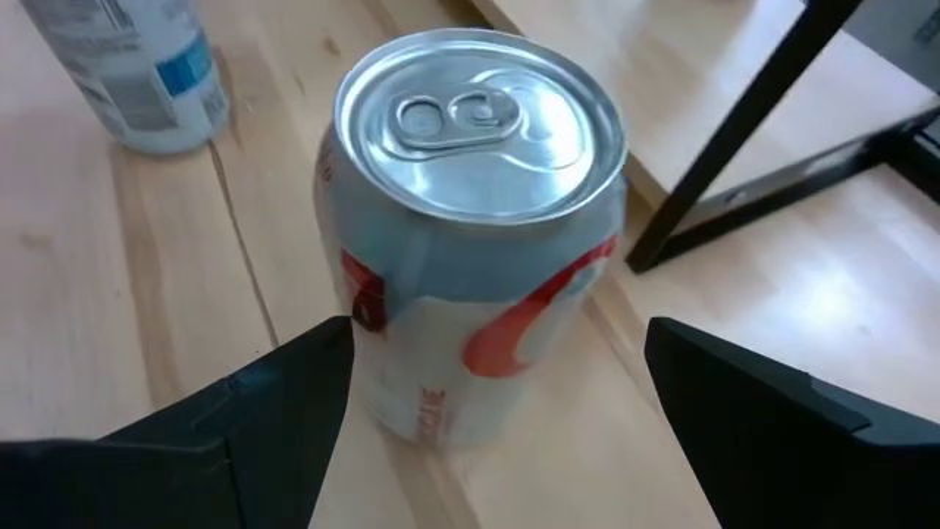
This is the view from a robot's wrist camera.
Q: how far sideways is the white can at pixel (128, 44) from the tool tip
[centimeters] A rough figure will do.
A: Left: 14 centimeters
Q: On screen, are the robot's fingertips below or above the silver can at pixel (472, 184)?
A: Below
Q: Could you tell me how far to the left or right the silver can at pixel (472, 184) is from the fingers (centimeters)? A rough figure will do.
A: Left: 1 centimeter
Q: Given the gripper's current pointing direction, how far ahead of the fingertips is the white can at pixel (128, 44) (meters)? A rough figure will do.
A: 0.10 meters
